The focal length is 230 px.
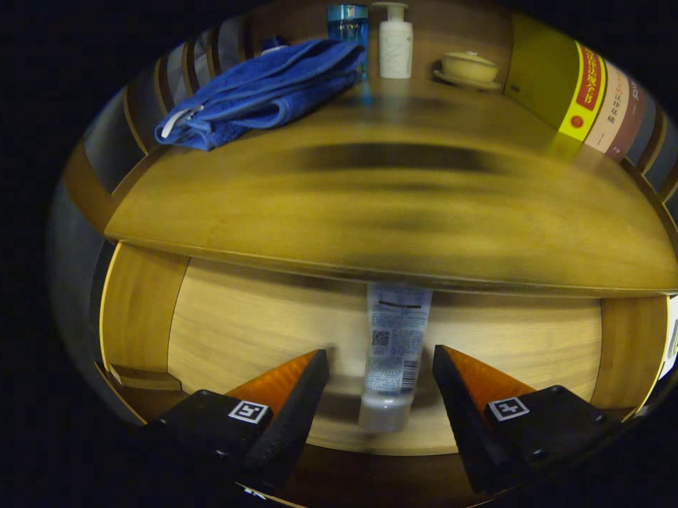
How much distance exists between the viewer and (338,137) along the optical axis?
0.417ft

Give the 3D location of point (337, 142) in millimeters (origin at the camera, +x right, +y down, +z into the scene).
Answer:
(-4, -76, 123)

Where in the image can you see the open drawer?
(263, 331)

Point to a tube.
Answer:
(393, 352)

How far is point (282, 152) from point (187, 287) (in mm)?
185

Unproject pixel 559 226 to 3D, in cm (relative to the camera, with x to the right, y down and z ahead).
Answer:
(9.8, -1.6, 6.8)

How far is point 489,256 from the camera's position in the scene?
0.228 ft

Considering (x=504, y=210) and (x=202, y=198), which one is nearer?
(x=504, y=210)

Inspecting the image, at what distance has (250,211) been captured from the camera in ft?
0.343

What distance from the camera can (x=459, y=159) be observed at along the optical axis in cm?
10.0

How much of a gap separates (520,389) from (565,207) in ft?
0.353

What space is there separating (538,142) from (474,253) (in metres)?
0.148

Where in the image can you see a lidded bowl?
[469,68]

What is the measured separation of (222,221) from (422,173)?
0.101m

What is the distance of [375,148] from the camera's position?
11.4 centimetres

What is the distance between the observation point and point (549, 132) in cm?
11.6

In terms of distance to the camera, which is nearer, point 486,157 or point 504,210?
point 504,210

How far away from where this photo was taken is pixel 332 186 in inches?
3.98

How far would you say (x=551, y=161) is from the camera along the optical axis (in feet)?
0.303

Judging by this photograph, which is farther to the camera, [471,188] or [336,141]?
[336,141]
